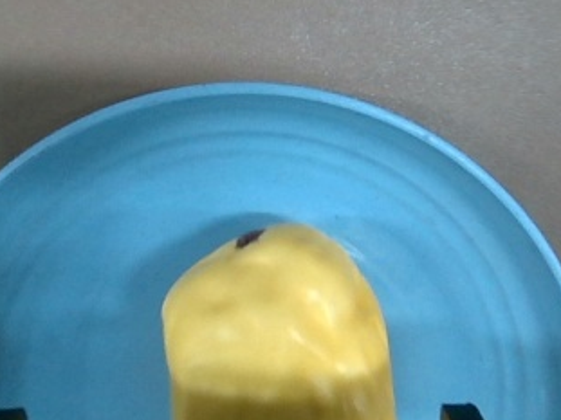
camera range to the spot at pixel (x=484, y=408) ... 20.4 cm.
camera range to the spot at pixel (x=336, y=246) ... 19.2 cm.
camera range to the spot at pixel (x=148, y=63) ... 19.4 cm.
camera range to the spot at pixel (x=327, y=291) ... 17.6 cm.
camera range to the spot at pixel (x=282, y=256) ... 17.7 cm.
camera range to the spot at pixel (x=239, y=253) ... 18.1 cm.
